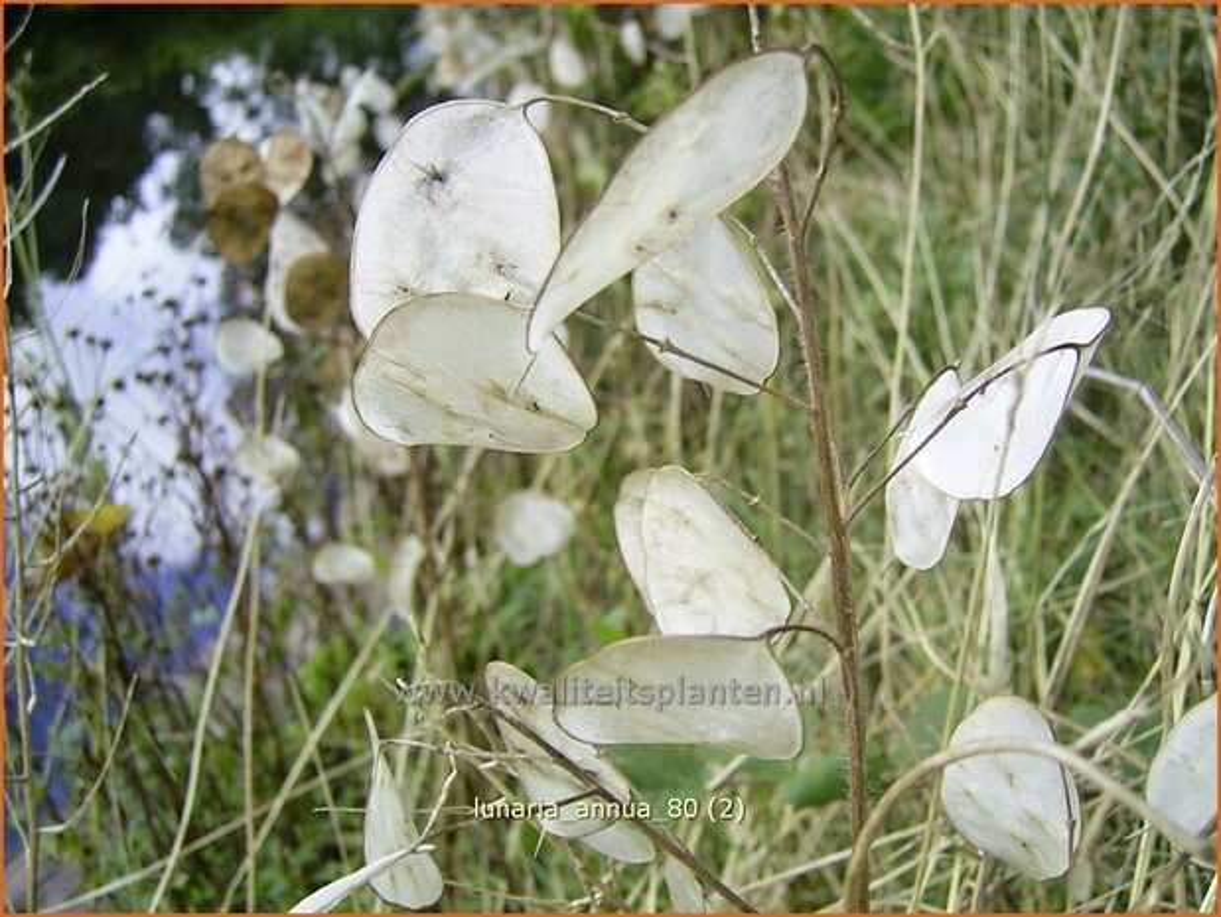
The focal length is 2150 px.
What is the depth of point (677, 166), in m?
0.253
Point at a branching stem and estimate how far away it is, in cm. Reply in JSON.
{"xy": [831, 480], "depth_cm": 28.7}
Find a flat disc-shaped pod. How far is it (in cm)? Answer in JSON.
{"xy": [679, 178], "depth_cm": 25.3}
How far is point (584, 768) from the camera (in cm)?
30.8
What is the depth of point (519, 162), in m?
0.293
